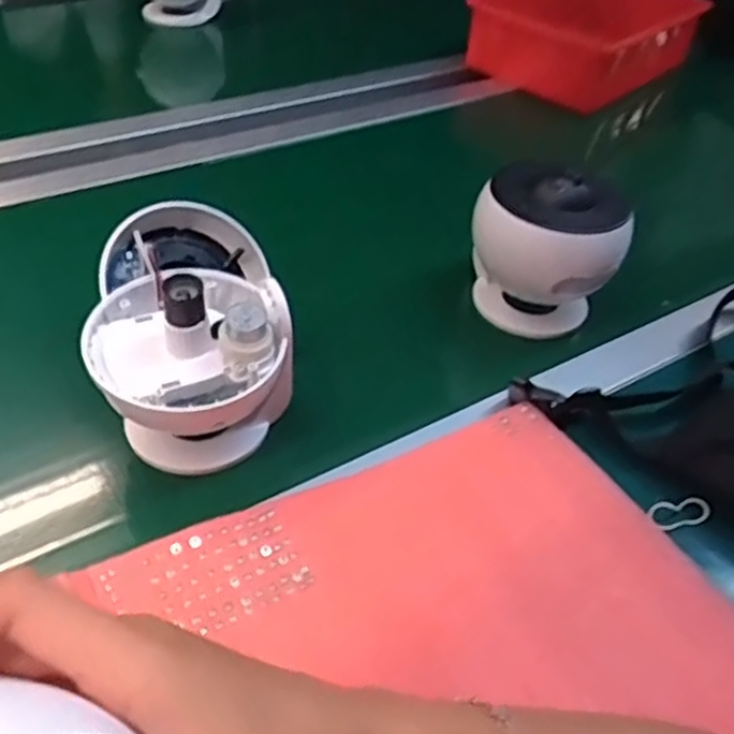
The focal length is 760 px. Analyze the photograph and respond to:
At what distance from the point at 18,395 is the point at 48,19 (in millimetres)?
1185

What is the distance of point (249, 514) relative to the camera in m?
0.448

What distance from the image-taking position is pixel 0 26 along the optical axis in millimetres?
1425

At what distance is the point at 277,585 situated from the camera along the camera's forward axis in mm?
414

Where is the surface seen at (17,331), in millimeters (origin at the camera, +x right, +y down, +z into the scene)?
(-272, -28, 593)

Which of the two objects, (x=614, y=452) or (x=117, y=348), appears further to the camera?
(x=614, y=452)

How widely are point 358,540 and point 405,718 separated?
0.671ft

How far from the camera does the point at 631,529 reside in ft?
1.477

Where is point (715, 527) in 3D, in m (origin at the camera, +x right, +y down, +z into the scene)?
(0.215, 0.099, 0.470)

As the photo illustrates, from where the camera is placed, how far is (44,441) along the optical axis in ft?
1.641

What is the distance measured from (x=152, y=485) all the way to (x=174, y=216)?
7.98 inches

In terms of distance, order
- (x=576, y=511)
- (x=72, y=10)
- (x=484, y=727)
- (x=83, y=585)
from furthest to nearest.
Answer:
1. (x=72, y=10)
2. (x=576, y=511)
3. (x=83, y=585)
4. (x=484, y=727)

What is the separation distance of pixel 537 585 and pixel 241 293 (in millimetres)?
261

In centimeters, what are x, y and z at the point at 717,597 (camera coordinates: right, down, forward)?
(19.8, 13.0, 43.0)

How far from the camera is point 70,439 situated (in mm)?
501

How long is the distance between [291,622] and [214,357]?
16.2 cm

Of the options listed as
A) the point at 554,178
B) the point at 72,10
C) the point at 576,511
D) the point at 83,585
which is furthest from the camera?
the point at 72,10

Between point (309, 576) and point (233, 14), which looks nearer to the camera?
point (309, 576)

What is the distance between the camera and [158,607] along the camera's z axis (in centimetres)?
39.8

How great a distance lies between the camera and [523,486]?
0.473m

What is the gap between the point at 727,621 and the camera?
0.418 meters

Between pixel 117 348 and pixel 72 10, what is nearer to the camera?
pixel 117 348

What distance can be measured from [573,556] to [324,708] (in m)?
0.256
